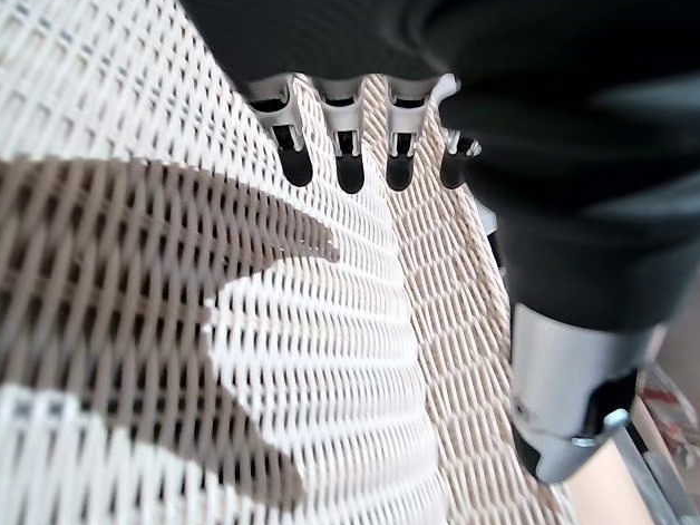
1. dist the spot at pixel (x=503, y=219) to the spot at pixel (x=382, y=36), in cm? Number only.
3.9
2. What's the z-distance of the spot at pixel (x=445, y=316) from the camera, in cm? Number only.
21.5
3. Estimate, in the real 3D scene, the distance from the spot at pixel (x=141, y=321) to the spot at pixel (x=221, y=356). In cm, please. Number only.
2.4
